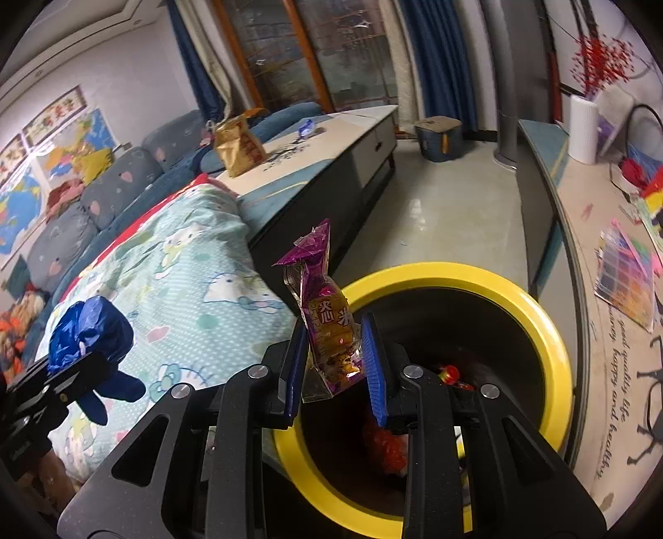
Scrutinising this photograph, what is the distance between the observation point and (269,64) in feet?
6.47

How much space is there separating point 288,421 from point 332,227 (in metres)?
0.90

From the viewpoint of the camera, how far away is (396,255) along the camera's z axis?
1000 mm

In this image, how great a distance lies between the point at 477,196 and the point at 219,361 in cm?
131.1

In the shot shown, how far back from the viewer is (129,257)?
36.8 centimetres

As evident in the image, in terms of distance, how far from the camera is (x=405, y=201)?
1.24 metres

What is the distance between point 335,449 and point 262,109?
2675mm

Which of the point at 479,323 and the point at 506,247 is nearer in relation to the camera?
the point at 479,323

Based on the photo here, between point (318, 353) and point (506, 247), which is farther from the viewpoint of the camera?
point (506, 247)

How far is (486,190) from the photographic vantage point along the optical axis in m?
1.12

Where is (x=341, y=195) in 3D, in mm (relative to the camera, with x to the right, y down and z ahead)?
(39, -258, 947)

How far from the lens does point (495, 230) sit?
36.25 inches

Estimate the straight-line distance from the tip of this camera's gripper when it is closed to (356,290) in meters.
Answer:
0.14

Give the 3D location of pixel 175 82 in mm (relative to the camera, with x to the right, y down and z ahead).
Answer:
(-2067, -2405, 2264)

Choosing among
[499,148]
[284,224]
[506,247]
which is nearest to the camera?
[284,224]

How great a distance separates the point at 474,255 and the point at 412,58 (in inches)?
55.34

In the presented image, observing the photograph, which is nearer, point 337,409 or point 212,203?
point 337,409

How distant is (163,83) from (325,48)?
2206 millimetres

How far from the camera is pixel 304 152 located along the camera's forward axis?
0.97 m

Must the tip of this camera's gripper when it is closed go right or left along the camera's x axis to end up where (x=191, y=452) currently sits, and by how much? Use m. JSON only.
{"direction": "left", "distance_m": 0.039}

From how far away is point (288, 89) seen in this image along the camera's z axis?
216.7 centimetres

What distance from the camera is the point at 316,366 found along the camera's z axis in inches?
4.24

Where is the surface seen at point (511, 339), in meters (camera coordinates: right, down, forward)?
(0.187, 0.078, 0.208)

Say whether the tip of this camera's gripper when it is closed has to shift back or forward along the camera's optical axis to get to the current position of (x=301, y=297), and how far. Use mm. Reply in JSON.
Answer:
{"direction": "back", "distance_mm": 25}

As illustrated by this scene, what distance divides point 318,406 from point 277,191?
2.137 feet

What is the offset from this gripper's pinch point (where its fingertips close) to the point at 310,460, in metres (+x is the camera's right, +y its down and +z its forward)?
(-0.018, 0.125, 0.035)

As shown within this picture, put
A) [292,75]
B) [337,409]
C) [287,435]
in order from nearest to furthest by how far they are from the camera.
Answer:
[287,435], [337,409], [292,75]
